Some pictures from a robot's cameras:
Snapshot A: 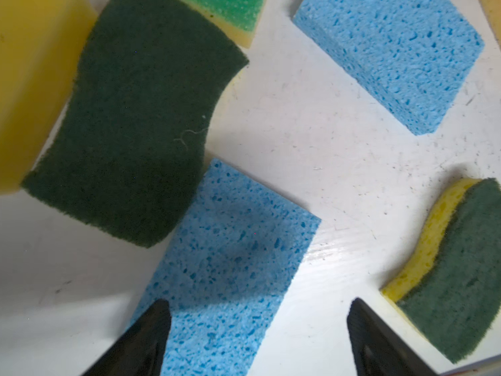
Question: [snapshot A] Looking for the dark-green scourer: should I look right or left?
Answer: Left.

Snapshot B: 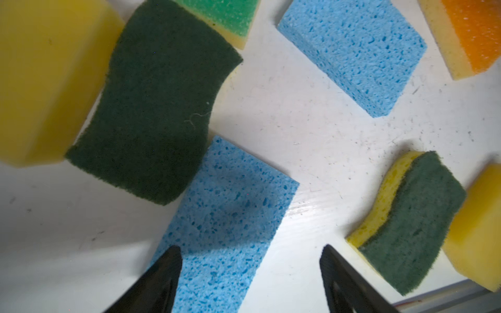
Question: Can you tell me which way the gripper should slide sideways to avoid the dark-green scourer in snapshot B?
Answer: Right.

